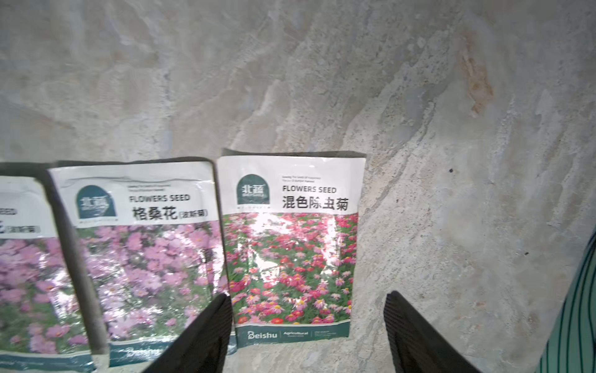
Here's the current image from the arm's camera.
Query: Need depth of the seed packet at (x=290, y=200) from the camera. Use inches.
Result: 6.8
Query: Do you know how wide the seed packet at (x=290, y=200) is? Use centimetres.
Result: 11.4
